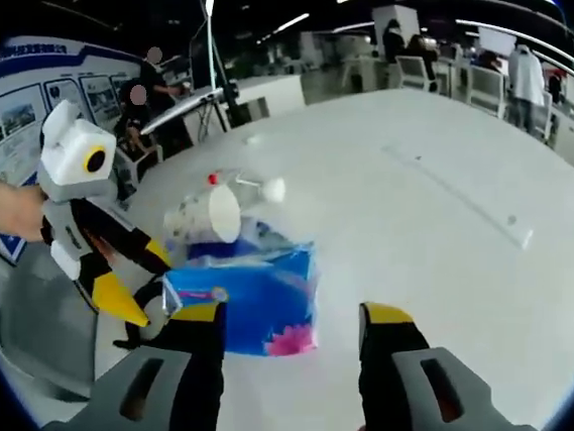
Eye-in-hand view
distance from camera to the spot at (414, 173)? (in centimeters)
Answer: 29 cm.
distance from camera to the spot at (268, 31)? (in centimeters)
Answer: 324 cm.
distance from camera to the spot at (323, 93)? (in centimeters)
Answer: 385 cm.
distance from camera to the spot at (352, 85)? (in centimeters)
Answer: 378 cm.
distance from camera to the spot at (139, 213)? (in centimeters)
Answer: 39 cm.
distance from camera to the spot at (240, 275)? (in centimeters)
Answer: 16 cm.
